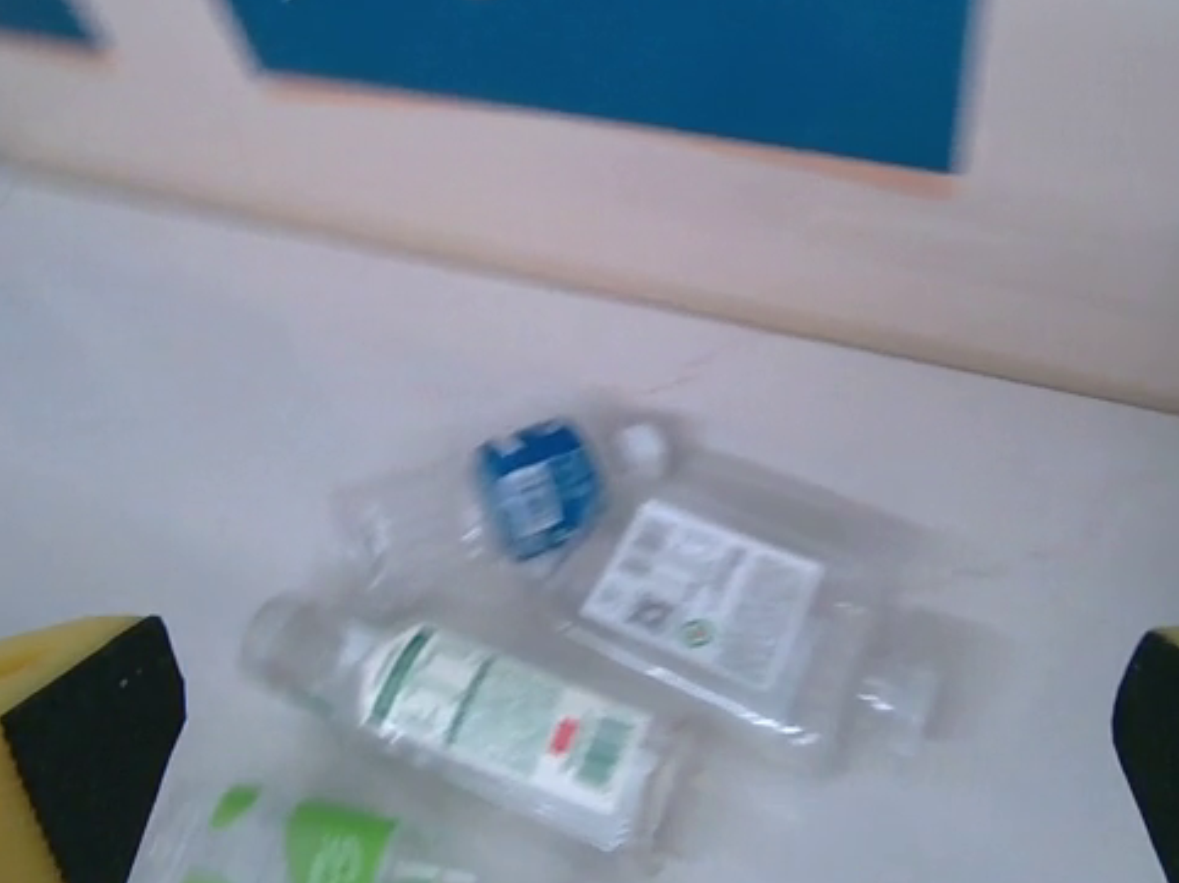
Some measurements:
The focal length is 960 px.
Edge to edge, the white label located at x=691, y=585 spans 6 centimeters.
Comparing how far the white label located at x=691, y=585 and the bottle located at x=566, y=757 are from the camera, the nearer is the bottle.
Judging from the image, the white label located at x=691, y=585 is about 9 centimeters long.
